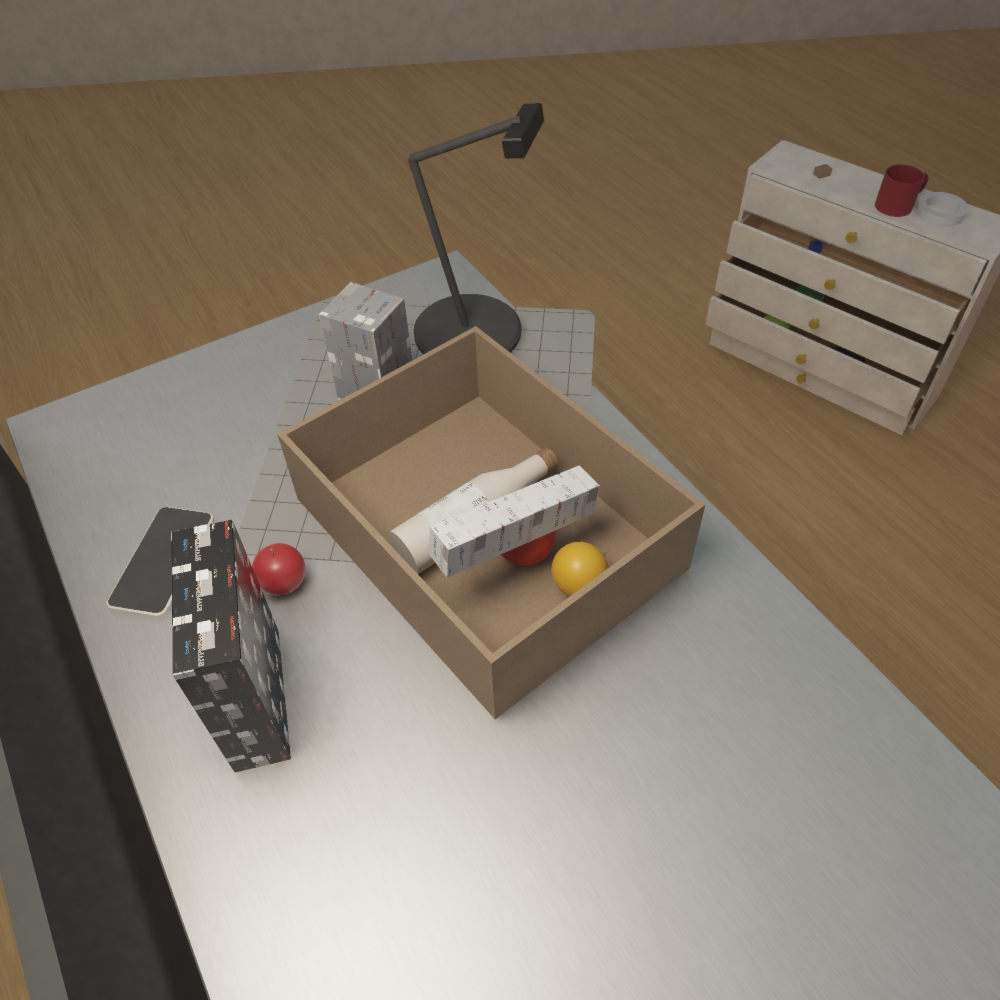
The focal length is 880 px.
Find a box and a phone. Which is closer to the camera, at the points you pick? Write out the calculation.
Box: at (227, 646), depth ≈ 76.4 cm
Phone: at (153, 565), depth ≈ 106.7 cm
Compare the depths: 76.4 < 106.7
Closer to the camera: box
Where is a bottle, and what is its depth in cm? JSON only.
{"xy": [463, 500], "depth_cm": 104.6}
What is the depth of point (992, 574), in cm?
213.7
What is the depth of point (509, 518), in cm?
93.9
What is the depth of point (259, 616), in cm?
89.8
